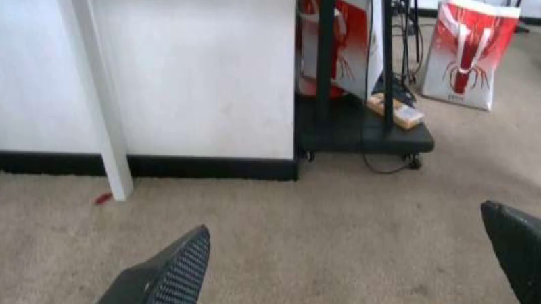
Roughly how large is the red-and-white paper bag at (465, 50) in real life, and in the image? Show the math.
True size ≈ 26.7 cm
Edges: (431, 43), (500, 58)
Apparent size = sqrt((500 - 431)^2 + (58 - 43)^2) = 71 px
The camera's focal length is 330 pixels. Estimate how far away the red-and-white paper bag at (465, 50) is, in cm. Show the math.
Depth = focal length * true size / apparent size = 330 * 26.7 / 71 = 124.1 cm
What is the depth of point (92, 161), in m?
0.841
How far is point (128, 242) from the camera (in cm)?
70.4
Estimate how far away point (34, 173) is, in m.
0.841
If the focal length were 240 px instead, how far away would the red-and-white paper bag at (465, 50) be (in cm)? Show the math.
Depth = focal length * true size / apparent size = 240 * 26.7 / 71 = 90.3 cm
